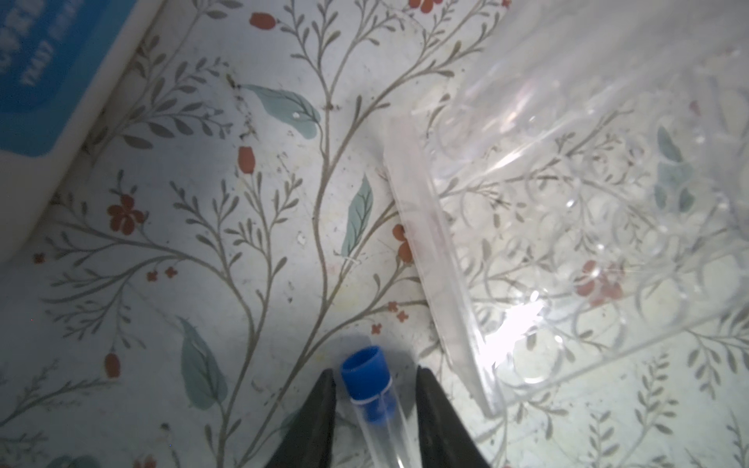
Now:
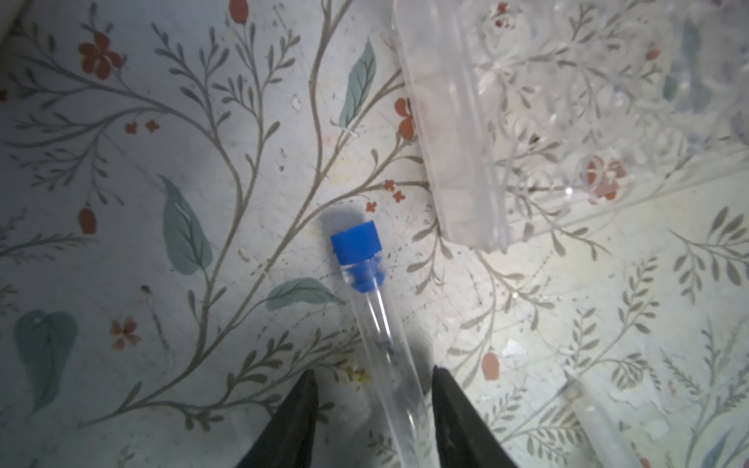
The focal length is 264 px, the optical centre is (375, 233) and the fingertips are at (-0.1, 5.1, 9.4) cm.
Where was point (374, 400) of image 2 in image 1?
out of view
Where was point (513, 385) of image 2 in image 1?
out of view
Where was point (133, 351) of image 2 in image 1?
out of view
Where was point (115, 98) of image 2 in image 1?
[138, 250]
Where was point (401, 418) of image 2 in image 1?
out of view
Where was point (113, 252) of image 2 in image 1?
[135, 393]
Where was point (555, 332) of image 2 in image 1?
[571, 439]
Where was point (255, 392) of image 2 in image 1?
out of view
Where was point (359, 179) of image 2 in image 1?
[363, 303]
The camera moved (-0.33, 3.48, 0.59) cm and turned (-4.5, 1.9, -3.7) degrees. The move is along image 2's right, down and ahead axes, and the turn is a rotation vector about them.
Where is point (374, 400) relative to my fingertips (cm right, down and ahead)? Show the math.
In image 1: out of view, so can't triangulate
Estimated depth ≈ 10.0 cm
Right of the camera ≈ 0.0 cm
Down from the camera ≈ 5.9 cm
Offset = (right, down, depth) − fingertips = (0.0, 5.9, 10.0) − (-0.1, 5.1, 9.4) = (0.1, 0.8, 0.6) cm
Between the fingers? maybe
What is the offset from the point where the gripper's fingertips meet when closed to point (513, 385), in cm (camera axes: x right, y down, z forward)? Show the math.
In image 1: out of view, so can't triangulate
Estimated depth ≈ 10.4 cm
Right of the camera ≈ 5.5 cm
Down from the camera ≈ 5.6 cm
Offset = (right, down, depth) − fingertips = (5.5, 5.6, 10.4) − (-0.1, 5.1, 9.4) = (5.6, 0.5, 1.0) cm
Between the fingers? no
